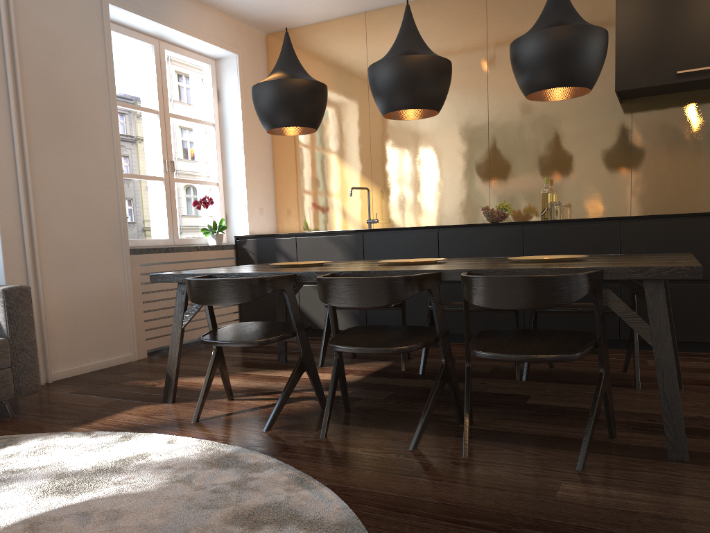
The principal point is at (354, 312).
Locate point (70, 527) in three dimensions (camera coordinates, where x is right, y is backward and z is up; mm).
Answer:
(-831, -1791, -628)

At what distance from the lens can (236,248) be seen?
5460mm

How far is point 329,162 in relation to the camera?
5721mm

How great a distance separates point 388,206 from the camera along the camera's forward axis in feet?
18.1

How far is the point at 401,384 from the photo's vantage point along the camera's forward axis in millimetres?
3424

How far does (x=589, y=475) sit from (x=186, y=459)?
144 cm

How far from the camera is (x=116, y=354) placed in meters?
4.34

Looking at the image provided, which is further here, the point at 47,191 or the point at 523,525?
the point at 47,191

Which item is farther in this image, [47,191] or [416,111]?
[47,191]

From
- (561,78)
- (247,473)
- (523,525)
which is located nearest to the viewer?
(523,525)

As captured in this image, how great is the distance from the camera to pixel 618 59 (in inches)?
162

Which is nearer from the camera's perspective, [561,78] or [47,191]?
[561,78]

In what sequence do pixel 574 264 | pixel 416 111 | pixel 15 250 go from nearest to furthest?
1. pixel 574 264
2. pixel 416 111
3. pixel 15 250

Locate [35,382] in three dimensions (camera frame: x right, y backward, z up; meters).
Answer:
(-1.65, -3.16, -0.36)

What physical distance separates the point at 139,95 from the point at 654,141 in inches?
789

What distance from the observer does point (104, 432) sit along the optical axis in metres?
2.73

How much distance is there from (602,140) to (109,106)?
360 cm

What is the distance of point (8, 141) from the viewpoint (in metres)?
3.61

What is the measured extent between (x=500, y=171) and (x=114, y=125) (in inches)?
117

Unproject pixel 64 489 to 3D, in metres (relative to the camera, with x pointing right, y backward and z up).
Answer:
(-0.99, -2.08, -0.60)

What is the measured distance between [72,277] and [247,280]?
6.52 ft

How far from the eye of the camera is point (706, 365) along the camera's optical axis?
3.57 meters

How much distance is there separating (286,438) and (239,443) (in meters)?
0.19
